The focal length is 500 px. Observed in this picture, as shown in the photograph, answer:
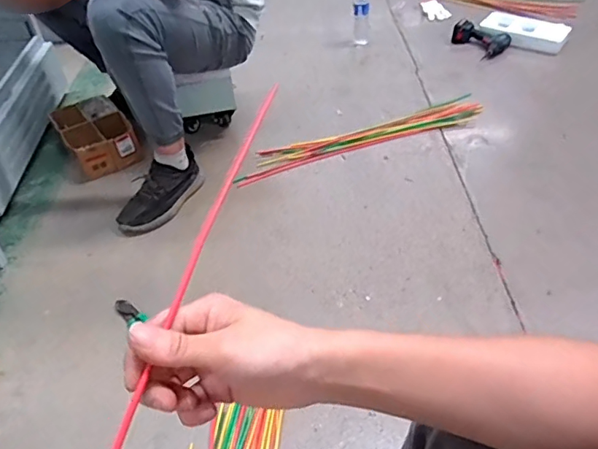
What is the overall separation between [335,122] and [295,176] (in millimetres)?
303

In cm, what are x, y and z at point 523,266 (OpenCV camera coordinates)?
(52.8, 10.0, 114.7)

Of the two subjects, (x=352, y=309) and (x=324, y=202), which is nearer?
(x=352, y=309)

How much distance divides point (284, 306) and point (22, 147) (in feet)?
2.991

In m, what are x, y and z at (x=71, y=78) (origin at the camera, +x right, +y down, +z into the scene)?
(-0.782, -0.503, 1.762)

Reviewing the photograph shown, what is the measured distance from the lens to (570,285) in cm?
112.3

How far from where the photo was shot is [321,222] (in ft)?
4.180

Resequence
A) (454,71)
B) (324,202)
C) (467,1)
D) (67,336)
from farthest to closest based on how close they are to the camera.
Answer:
(467,1) > (454,71) > (324,202) > (67,336)

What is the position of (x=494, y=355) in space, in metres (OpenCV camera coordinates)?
(0.129, 0.087, 0.321)

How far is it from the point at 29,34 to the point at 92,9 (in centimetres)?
80.1

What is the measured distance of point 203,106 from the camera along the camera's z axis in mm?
1444

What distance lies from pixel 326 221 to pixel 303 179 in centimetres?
18.0

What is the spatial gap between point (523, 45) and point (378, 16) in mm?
597

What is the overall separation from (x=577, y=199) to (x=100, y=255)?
4.111ft

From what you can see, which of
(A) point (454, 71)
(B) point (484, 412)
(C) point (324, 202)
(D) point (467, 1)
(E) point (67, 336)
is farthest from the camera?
(D) point (467, 1)

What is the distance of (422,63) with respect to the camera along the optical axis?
71.45 inches

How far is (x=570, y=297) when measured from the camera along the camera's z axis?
111.1cm

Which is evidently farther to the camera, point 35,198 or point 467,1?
point 467,1

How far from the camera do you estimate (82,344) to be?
105.2 cm

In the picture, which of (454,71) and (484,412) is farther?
(454,71)

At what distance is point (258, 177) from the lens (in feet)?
4.541

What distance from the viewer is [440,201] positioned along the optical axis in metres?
1.289

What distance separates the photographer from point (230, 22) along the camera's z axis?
128.5 cm
